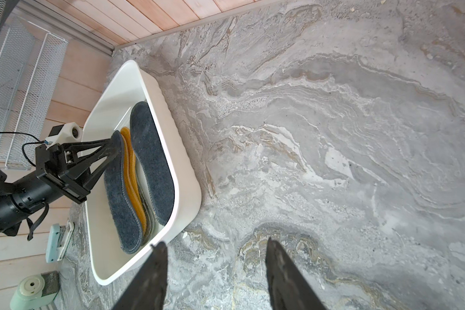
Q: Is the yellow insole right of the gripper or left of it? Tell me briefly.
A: The yellow insole? left.
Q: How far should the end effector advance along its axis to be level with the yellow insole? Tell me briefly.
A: Around 28.9 cm to go.
